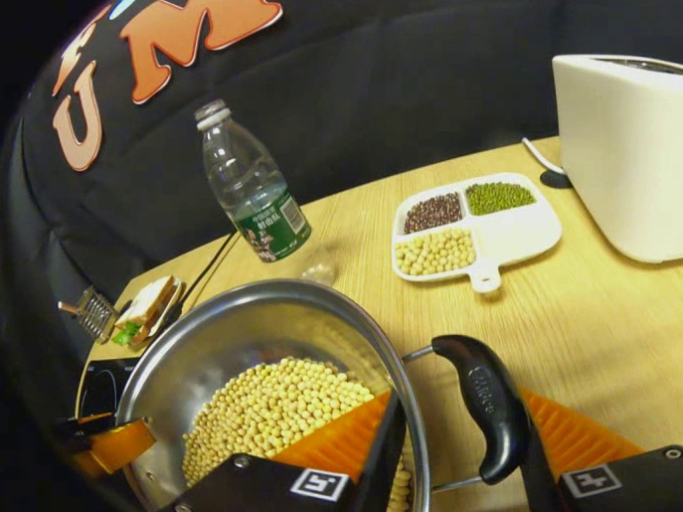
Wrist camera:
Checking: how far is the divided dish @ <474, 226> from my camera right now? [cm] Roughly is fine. 27
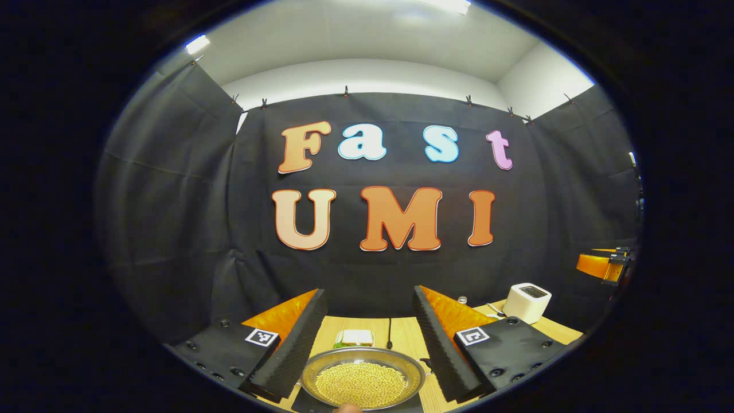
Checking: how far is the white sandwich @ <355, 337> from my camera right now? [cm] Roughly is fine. 51
